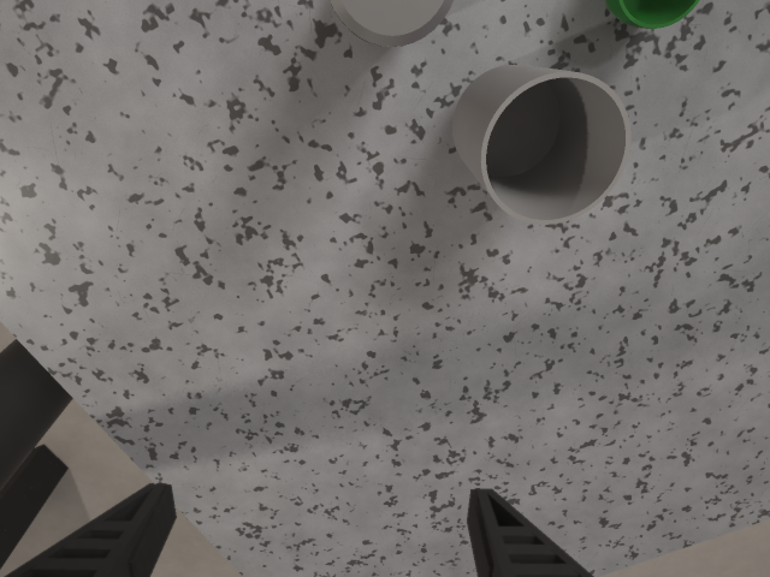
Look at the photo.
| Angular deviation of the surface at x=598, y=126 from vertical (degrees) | 1 |
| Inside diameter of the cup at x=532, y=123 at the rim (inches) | 2.8 |
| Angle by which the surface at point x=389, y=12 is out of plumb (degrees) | 90 |
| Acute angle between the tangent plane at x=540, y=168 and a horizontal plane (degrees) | 88 |
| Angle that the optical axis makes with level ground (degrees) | 64 |
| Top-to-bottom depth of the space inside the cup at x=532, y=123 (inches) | 3.7 |
